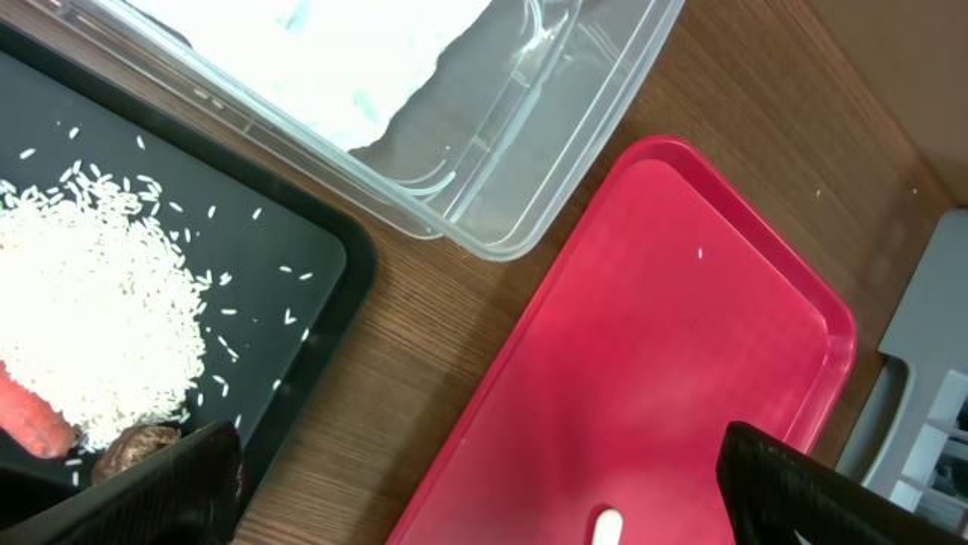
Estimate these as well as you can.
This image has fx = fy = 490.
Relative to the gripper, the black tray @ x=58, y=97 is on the left.
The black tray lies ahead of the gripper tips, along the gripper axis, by 15.7 cm.
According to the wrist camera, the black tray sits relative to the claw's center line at 4.8 cm up.
